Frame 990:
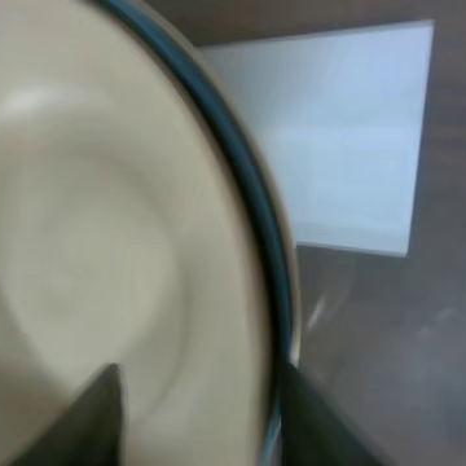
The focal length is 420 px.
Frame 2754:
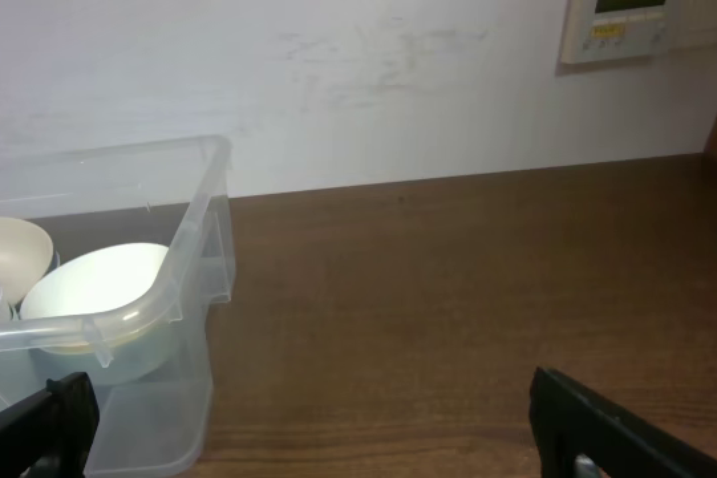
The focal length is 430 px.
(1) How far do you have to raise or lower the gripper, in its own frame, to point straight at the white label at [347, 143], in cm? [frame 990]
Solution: 3.8 cm up
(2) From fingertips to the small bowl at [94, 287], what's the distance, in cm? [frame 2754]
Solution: 31.2 cm
